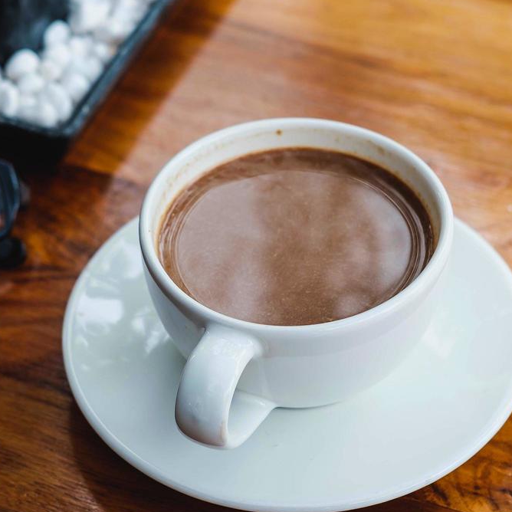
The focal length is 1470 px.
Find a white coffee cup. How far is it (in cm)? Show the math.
Position in the image: (285, 351)
Edges: (211, 446), (369, 132)
Apparent size = sqrt((369 - 211)^2 + (446 - 132)^2) = 352 px
Actual size ≈ 9.9 cm
Distance = focal length * actual size / apparent size = 1470 * 9.9 / 352 = 41.3 cm
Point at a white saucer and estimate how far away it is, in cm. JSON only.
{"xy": [303, 439], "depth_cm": 42.8}
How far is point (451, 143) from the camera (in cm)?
55.9
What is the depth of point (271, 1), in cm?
63.4
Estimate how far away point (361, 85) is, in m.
0.587
